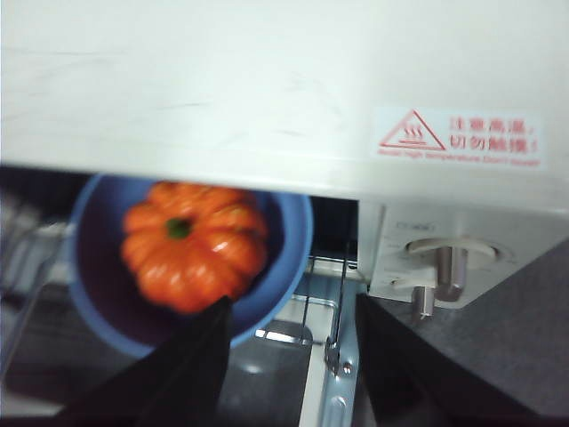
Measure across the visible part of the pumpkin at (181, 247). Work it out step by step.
Actual size ~ 7.7 cm
Edges: (122, 242), (266, 255)
Apparent size = sqrt((266 - 122)**2 + (255 - 242)**2) = 145 px
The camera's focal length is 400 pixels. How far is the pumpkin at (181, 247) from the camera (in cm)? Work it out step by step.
Distance = focal length * actual size / apparent size = 400 * 7.7 / 145 = 21.2 cm
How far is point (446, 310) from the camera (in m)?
0.309
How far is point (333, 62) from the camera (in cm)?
15.3
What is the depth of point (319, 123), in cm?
14.5
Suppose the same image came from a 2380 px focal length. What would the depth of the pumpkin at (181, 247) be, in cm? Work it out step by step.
Distance = focal length * actual size / apparent size = 2380 * 7.7 / 145 = 126.4 cm
